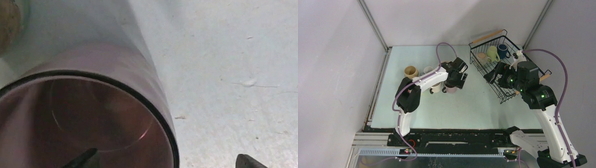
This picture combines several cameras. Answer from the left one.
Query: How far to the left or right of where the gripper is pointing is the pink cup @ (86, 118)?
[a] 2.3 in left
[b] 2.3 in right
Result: [a]
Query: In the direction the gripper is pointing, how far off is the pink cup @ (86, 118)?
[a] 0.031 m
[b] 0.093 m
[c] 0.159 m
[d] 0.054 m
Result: [d]
